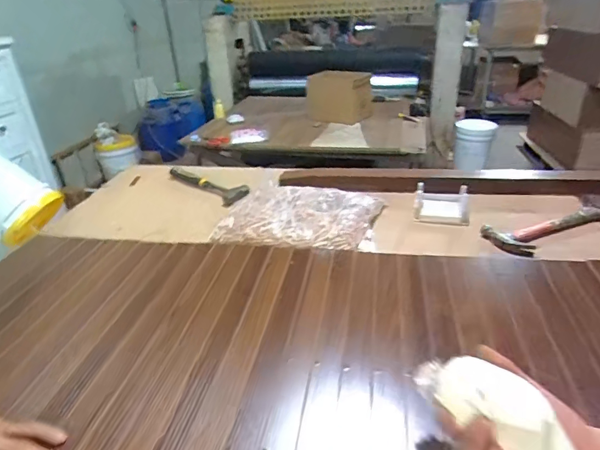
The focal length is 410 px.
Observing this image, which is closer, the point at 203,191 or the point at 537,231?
the point at 537,231

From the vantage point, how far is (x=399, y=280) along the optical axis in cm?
70.7

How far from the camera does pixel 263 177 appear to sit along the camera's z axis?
3.682ft

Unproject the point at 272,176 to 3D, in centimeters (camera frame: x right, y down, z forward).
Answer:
(-7.4, -13.2, 111.0)

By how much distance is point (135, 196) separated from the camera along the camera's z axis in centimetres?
105.3

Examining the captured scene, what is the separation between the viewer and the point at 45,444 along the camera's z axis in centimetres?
44.8

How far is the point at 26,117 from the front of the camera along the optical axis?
2.046 metres

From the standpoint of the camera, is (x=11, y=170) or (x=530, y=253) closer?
(x=530, y=253)

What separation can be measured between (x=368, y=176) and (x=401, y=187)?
86 millimetres

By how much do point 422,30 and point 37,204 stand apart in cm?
224.0

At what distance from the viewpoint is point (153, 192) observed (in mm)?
1056

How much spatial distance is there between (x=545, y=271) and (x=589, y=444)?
393 mm

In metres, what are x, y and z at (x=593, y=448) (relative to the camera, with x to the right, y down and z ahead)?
(0.245, 0.186, 0.341)

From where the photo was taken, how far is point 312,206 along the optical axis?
904 mm

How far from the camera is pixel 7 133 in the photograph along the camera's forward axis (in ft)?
6.487

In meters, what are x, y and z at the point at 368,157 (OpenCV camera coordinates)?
(0.334, -0.328, 1.973)

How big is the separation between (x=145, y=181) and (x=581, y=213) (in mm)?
1037

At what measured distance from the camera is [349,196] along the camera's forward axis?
900mm

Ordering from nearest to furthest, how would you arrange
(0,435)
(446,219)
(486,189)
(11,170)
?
1. (0,435)
2. (446,219)
3. (486,189)
4. (11,170)

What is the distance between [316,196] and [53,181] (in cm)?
200.7

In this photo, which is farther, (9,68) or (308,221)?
(9,68)

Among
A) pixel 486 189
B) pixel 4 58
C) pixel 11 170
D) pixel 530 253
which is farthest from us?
pixel 4 58

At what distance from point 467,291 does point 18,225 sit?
5.663 feet
